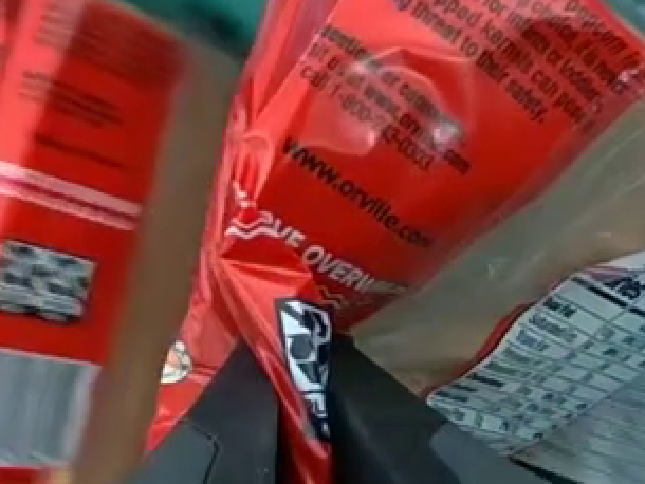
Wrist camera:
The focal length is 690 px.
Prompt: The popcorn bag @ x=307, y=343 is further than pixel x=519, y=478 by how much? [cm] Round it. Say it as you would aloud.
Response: two centimetres

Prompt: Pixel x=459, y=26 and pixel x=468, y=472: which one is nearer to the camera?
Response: pixel x=468, y=472

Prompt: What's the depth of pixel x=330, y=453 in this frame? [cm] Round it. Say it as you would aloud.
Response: nine centimetres

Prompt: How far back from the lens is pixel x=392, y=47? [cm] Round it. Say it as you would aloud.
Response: nine centimetres

